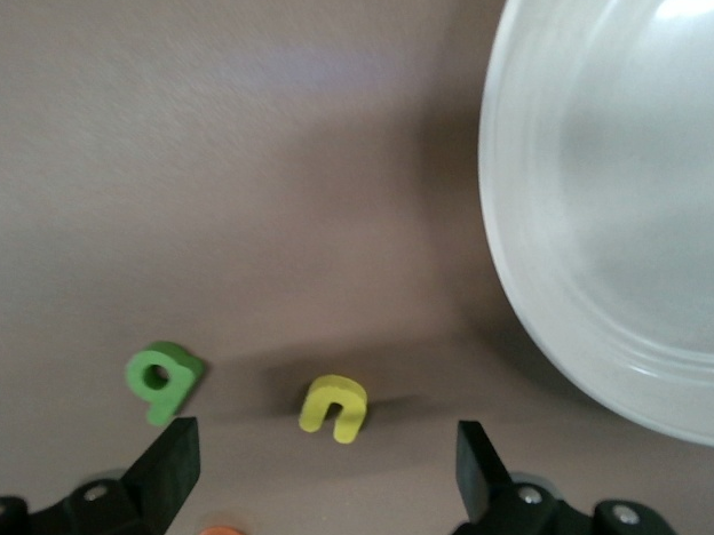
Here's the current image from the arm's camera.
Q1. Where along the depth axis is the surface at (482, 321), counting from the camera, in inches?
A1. 6.3 inches

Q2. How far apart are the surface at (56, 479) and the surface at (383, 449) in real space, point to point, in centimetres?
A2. 15.0 centimetres

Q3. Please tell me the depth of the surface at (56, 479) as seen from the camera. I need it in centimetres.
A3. 19.9 centimetres

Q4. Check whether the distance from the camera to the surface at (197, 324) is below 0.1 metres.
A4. no

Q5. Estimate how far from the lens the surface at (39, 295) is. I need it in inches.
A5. 6.7 inches

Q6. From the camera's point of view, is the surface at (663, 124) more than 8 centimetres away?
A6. yes

